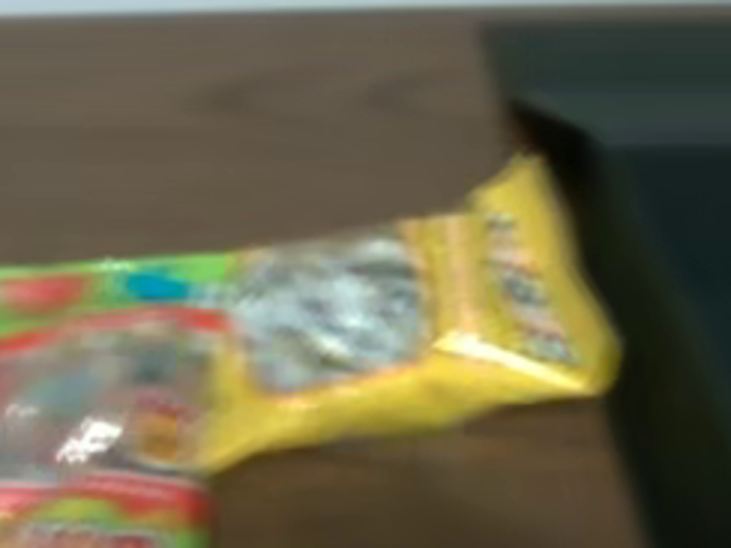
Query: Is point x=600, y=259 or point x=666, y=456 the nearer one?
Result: Point x=666, y=456, it seems.
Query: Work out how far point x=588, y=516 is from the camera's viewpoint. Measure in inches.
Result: It's about 13.1 in away.
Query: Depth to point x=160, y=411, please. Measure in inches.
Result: Depth: 13.1 in.
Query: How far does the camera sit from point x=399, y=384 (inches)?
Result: Roughly 13.4 in.
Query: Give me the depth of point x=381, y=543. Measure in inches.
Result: 12.8 in.
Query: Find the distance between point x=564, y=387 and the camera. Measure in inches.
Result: It's 13.2 in away.
